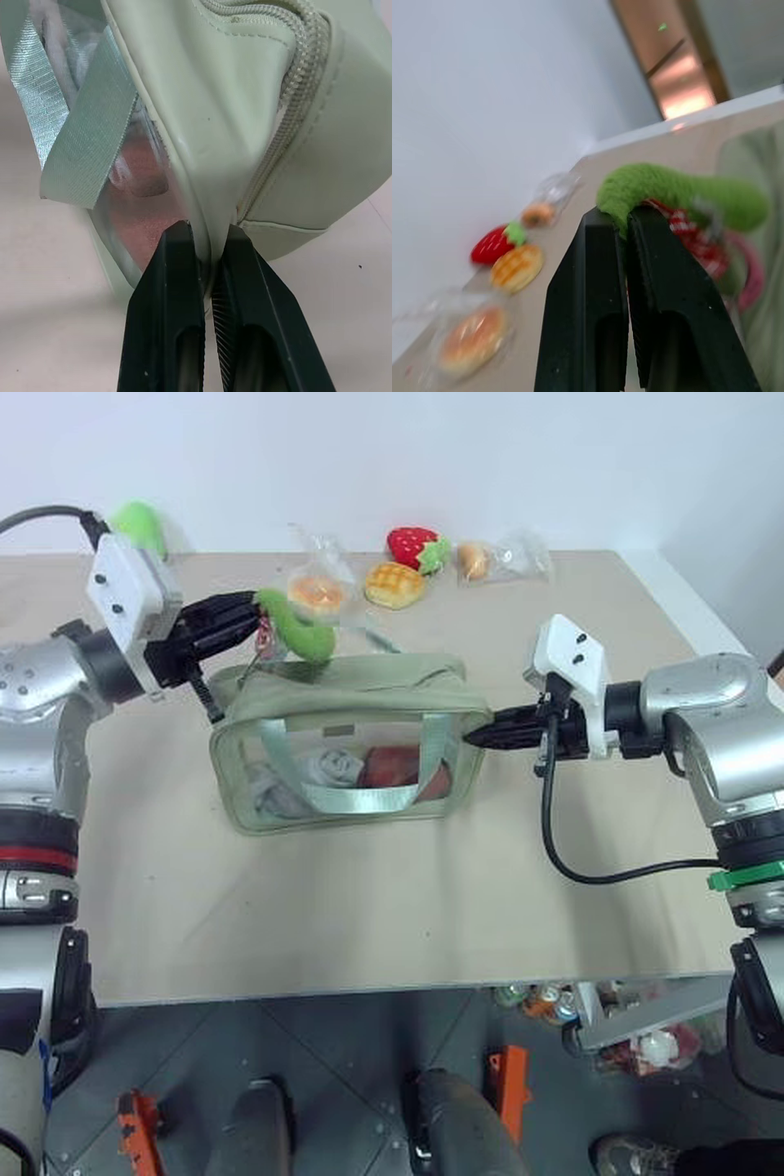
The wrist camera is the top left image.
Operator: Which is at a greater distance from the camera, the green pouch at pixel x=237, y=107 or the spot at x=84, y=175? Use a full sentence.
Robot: Ranking the green pouch at pixel x=237, y=107 and the spot at x=84, y=175 by depth, the farther comes out as the spot at x=84, y=175.
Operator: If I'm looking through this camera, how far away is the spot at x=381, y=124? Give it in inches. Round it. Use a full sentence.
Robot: The camera sees the spot at x=381, y=124 at a depth of 4 in.
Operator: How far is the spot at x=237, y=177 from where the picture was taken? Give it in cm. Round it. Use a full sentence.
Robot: The camera is separated from the spot at x=237, y=177 by 7 cm.
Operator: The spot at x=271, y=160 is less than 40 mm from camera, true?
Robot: no
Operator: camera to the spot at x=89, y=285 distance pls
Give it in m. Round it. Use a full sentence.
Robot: The spot at x=89, y=285 is at a depth of 0.19 m.
